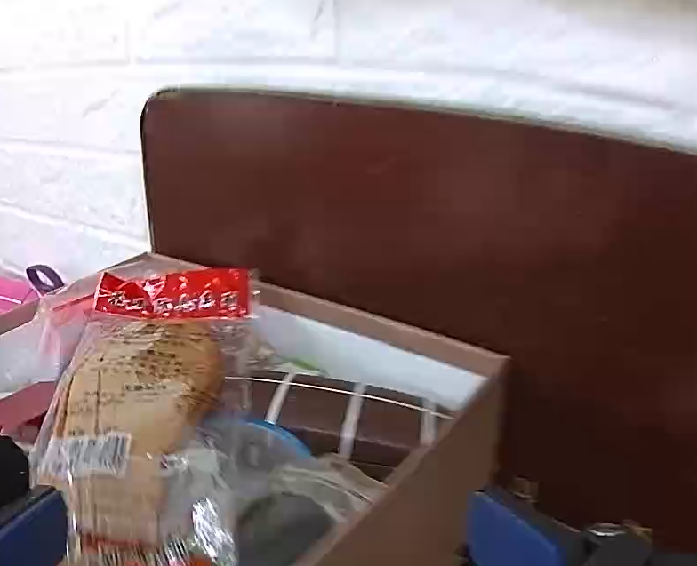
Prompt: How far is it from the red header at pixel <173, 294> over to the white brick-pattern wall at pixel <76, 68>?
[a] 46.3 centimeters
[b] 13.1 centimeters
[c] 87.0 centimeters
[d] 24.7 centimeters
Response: [d]

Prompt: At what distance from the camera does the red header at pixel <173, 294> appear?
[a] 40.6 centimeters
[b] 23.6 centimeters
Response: [a]

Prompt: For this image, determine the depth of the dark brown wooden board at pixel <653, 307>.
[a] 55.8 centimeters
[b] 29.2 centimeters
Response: [b]

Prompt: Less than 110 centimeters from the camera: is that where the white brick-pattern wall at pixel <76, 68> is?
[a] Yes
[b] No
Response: [a]

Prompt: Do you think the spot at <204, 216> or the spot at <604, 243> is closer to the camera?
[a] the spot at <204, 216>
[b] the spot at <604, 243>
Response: [b]

